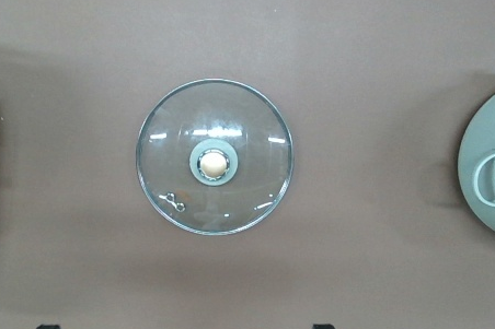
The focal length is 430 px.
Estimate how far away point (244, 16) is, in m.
0.618
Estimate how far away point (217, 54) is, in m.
0.627
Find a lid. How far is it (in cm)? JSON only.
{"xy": [215, 150], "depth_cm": 62.1}
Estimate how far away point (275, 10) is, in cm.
61.6
